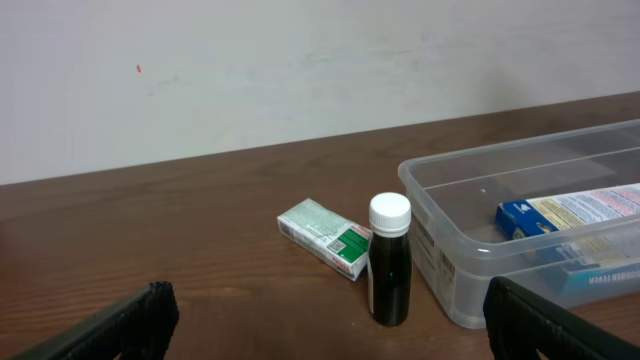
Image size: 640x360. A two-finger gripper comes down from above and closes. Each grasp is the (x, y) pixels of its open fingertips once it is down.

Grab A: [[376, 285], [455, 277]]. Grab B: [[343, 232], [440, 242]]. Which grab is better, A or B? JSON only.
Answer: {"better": "B", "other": "misses"}

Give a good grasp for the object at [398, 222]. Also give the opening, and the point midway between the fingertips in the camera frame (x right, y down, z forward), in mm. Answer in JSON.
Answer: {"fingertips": [[355, 237], [425, 239]], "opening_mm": 51, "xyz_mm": [50, 43, 243]}

